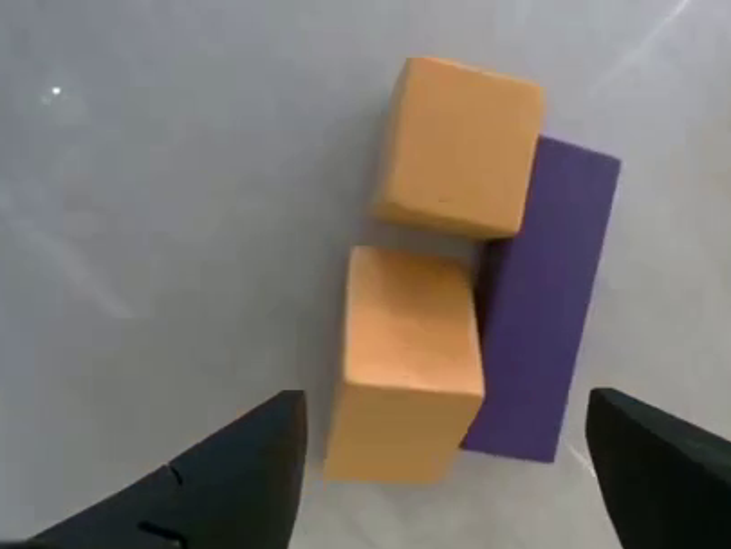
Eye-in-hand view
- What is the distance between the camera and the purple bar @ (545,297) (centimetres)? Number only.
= 13.5
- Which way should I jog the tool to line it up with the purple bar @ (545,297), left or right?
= right
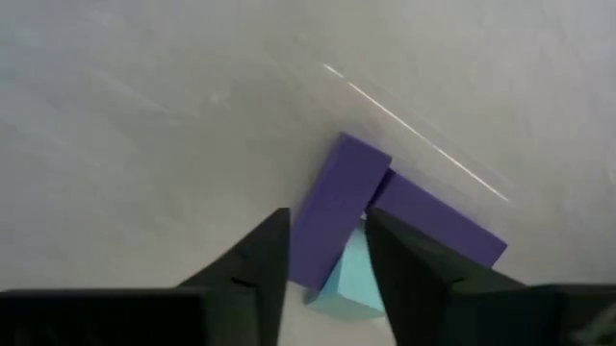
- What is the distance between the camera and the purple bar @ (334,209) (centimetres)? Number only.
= 14.7
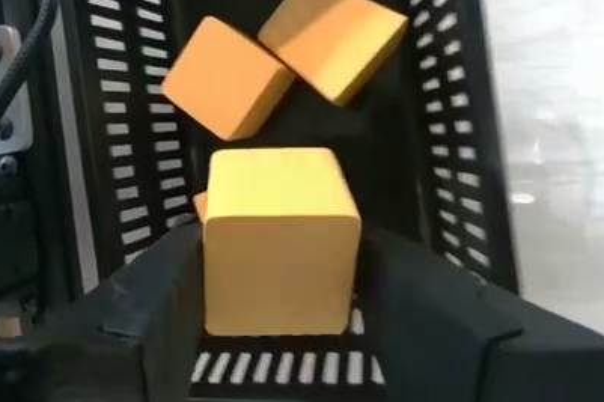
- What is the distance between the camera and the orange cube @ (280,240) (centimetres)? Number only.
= 9.1
